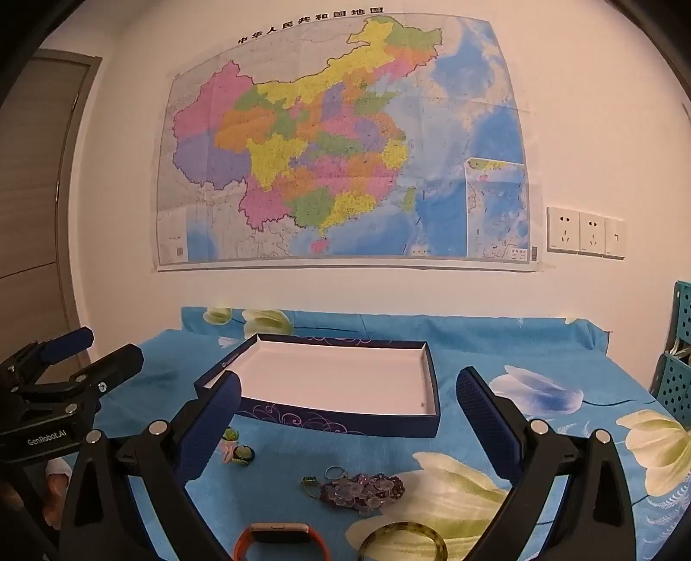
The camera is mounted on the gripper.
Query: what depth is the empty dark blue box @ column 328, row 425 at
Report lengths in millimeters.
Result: Around 256 mm.
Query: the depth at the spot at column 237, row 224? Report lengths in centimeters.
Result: Around 52.7 cm.
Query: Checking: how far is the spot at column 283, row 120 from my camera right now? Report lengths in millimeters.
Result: Around 449 mm.
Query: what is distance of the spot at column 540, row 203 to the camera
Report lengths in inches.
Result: Around 15.2 in.
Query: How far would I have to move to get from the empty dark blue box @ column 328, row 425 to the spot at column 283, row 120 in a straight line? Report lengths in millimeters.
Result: Around 552 mm.
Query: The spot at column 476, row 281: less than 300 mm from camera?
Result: No.
